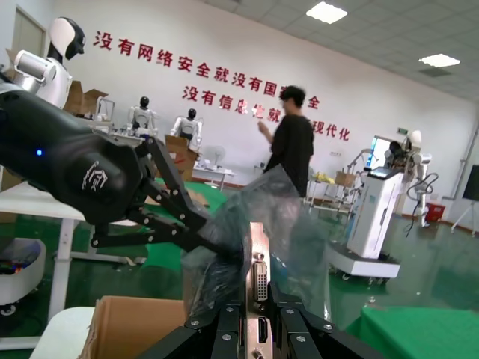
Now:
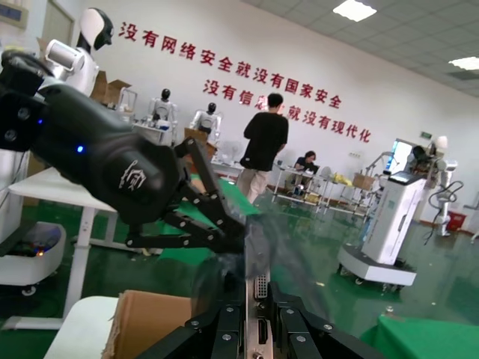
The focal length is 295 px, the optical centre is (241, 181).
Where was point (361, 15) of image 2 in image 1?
[334, 17]
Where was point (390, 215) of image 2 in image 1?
[371, 210]
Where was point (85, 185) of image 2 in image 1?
[49, 190]
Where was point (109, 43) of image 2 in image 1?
[81, 52]
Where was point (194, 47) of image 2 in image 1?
[171, 54]
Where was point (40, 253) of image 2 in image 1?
[19, 270]
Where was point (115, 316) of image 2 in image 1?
[92, 322]
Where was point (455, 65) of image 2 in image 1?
[425, 62]
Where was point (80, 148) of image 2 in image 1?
[39, 152]
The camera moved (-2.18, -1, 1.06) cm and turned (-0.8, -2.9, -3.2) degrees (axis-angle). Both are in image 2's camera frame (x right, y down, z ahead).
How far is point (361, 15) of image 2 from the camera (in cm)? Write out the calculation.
Same point in image 1: (334, 17)
Lens distortion: small
Without the rotation = (334, 17) rotated by (0.8, 2.9, 3.2) degrees = (361, 15)
Disparity in x = 361 - 361 = 0 px, too small to triangulate
Estimated depth ≈ 499.8 cm
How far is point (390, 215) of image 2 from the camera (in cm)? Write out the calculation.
Same point in image 1: (371, 210)
Lens distortion: small
Without the rotation = (371, 210) rotated by (0.8, 2.9, 3.2) degrees = (387, 214)
Disparity in x = 387 - 390 = -3 px, too small to triangulate
Estimated depth ≈ 289.0 cm
